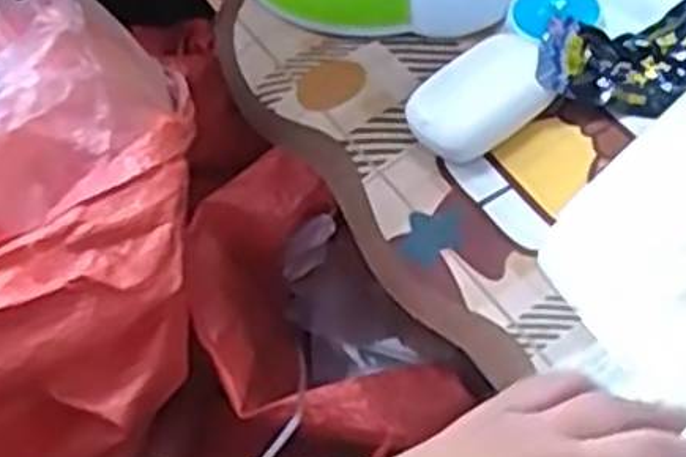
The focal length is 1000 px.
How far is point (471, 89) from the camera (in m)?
0.562
